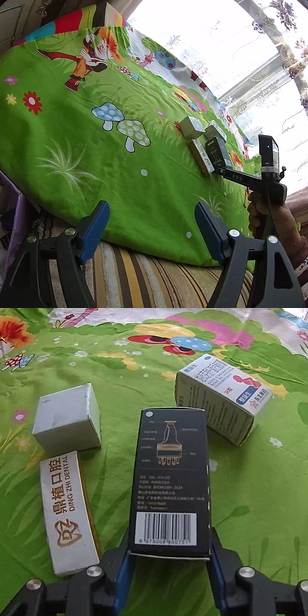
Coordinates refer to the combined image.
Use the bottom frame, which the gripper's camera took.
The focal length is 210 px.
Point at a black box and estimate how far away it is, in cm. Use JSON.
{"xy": [172, 483], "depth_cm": 10.2}
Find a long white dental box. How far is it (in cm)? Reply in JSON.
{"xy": [69, 514], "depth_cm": 11.6}
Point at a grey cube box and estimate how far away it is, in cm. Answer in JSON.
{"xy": [69, 419], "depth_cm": 12.5}
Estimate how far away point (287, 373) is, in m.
0.23
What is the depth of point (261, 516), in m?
0.14
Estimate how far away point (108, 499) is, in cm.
13.9
